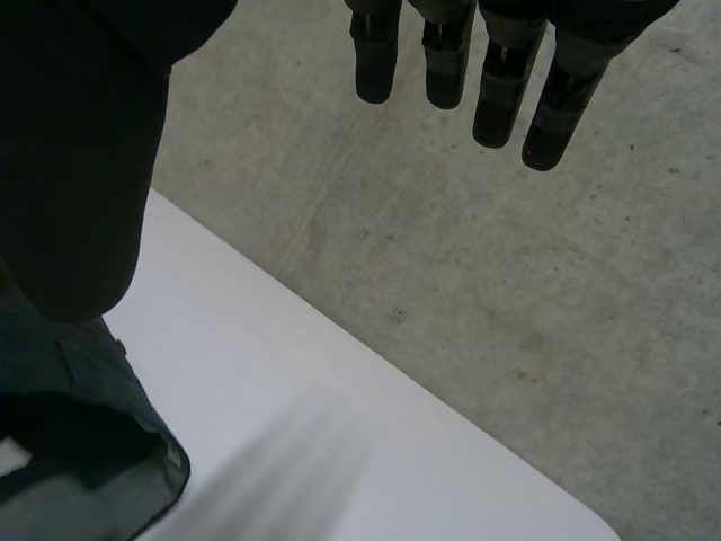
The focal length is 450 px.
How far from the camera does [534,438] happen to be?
66.1cm

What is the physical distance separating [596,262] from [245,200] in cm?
55.0

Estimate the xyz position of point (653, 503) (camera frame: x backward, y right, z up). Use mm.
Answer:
(-623, 422, -335)

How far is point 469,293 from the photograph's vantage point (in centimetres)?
66.3

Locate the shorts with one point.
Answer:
(68, 463)

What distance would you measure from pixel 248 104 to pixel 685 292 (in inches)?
27.47

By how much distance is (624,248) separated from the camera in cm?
59.2

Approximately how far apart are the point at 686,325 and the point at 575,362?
0.481ft

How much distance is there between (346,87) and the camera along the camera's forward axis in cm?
67.7

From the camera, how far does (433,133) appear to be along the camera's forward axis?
647mm

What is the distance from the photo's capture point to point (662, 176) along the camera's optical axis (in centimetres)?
56.7

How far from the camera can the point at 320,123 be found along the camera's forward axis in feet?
2.287

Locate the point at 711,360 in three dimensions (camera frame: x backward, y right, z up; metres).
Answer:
(-0.579, 0.467, -0.123)

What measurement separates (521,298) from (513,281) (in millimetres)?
27

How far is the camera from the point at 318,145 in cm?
70.4
